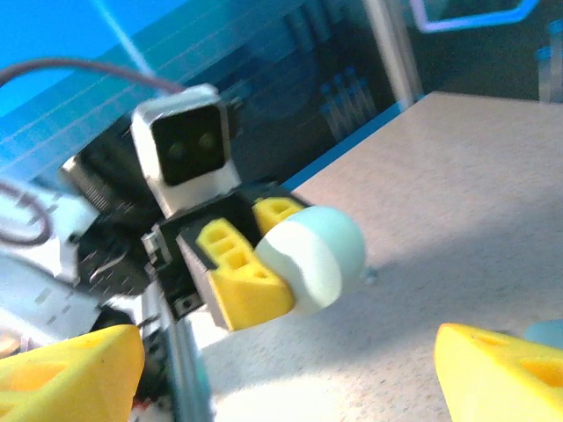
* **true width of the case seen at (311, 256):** 3.9 cm
